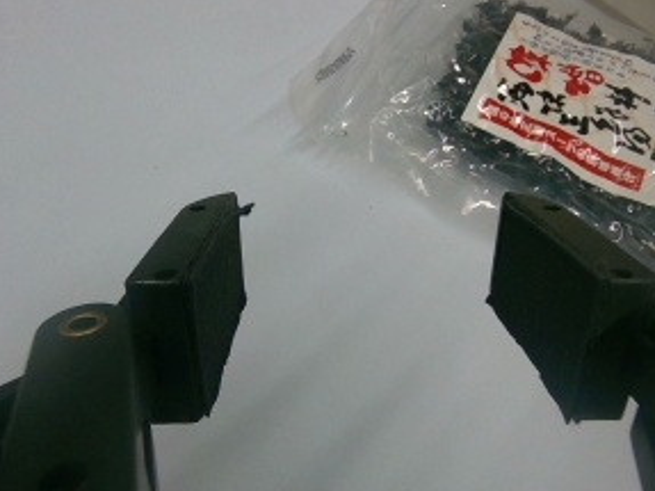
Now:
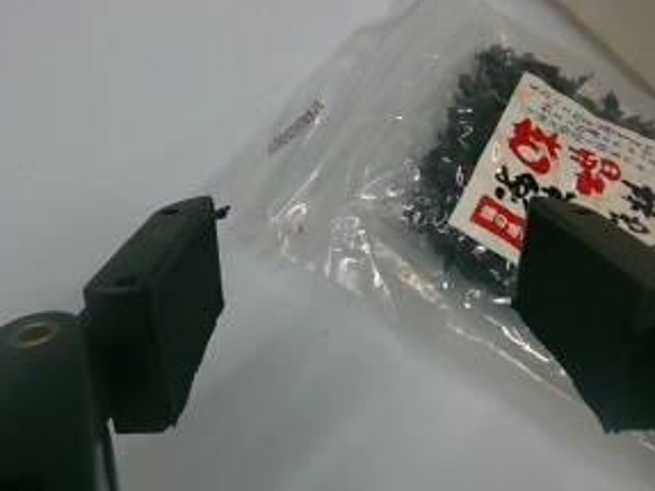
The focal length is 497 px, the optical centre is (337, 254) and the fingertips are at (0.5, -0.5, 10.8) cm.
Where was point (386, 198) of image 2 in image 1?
[410, 102]
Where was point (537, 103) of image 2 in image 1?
[529, 34]
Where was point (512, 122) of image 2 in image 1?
[508, 48]
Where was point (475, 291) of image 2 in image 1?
[488, 165]
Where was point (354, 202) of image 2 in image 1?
[386, 107]
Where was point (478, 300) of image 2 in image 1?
[490, 174]
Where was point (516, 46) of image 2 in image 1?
out of view
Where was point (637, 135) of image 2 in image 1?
[617, 52]
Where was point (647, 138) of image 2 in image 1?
[626, 54]
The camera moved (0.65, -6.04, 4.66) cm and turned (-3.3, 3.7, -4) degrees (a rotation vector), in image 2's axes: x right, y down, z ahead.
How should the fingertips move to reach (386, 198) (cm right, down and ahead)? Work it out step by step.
Match in image 1: (410, 102)
Lens distortion: small
Without the rotation = (410, 102) rotated by (3.3, -3.7, 4) degrees = (390, 76)
Disparity in y = 76 - 198 = -122 px
Pixels from centre = 76 - 254 = -178 px
Depth = (focal length × move down - pixels from centre × move ahead) / disparity = (497 × (-6.04) - (-178) × 4.66) / (-122) = (-3001.88 - (-829.48)) / (-122) = -2172.4 / (-122) = 17.8 cm
Right of the camera = (x - centre x) × depth / focal length = (386 - 337) × 17.8 / 497 = 1.8 cm
Down from the camera = (y - centre y) × depth / focal length = (198 - 254) × 17.8 / 497 = -2.0 cm
From the fingertips = (right, down, depth) - fingertips = (1.8, -2.0, 17.8) - (0.5, -0.5, 10.8) = (1.3, -1.5, 7.0) cm
Between the fingers? no
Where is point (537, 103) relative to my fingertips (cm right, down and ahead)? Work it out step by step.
Match in image 1: (529, 34)
Lens distortion: small
Without the rotation = (529, 34) rotated by (3.3, -3.7, 4) degrees = (513, 18)
Disparity in y = 18 - 103 = -85 px
Pixels from centre = 18 - 254 = -236 px
Depth = (focal length × move down - pixels from centre × move ahead) / disparity = (497 × (-6.04) - (-236) × 4.66) / (-85) = (-3001.88 - (-1099.76)) / (-85) = -1902.12 / (-85) = 22.4 cm
Right of the camera = (x - centre x) × depth / focal length = (537 - 337) × 22.4 / 497 = 9.0 cm
Down from the camera = (y - centre y) × depth / focal length = (103 - 254) × 22.4 / 497 = -6.8 cm
From the fingertips = (right, down, depth) - fingertips = (9.0, -6.8, 22.4) - (0.5, -0.5, 10.8) = (8.5, -6.3, 11.6) cm
Between the fingers? no
